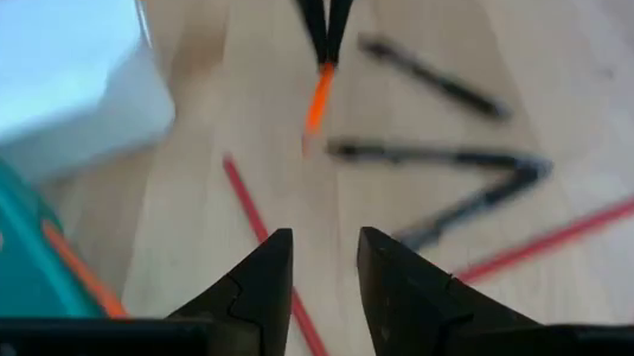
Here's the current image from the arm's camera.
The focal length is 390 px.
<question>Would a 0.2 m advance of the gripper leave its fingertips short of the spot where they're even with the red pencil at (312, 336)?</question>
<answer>No.</answer>
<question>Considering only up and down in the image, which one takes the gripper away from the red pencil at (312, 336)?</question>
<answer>Up.</answer>
